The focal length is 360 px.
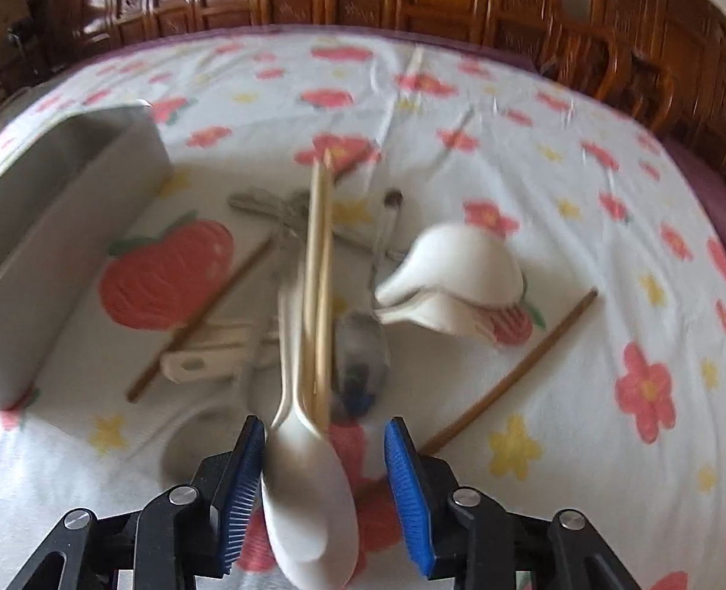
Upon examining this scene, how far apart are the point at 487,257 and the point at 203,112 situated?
0.281 metres

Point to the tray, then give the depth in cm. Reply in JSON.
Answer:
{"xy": [26, 259], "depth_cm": 11.4}

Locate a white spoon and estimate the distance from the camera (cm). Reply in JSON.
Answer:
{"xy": [309, 501], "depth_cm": 9.5}

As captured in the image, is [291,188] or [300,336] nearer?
[300,336]

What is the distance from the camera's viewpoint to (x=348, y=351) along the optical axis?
0.458 feet

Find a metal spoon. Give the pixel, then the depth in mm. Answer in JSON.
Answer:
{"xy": [362, 353], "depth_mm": 140}

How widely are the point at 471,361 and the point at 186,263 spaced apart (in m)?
0.149

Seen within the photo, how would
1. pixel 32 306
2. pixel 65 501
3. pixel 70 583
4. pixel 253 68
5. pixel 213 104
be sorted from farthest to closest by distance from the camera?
pixel 253 68 → pixel 213 104 → pixel 32 306 → pixel 65 501 → pixel 70 583

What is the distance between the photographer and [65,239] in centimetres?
13.9

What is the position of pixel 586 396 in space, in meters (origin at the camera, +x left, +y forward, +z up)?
(-0.110, 0.147, -0.045)

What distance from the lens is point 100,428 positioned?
0.119m

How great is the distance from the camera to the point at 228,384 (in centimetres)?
13.8

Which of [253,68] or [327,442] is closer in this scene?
[327,442]

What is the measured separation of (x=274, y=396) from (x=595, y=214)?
0.256 m

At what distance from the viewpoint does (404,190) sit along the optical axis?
0.218 metres

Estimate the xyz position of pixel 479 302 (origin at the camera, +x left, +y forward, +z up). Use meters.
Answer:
(-0.050, 0.151, -0.002)

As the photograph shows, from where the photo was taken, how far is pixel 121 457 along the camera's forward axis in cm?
11.4

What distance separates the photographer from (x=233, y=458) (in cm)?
8.5

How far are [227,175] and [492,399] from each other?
20.5 centimetres

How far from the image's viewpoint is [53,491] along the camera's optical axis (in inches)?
3.84
